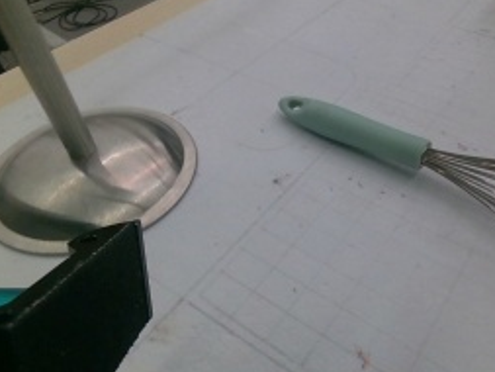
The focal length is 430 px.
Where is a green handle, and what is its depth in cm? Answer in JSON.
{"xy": [394, 145], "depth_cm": 30.0}
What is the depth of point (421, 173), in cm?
31.1
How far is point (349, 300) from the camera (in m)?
0.242
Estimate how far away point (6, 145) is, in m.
0.325
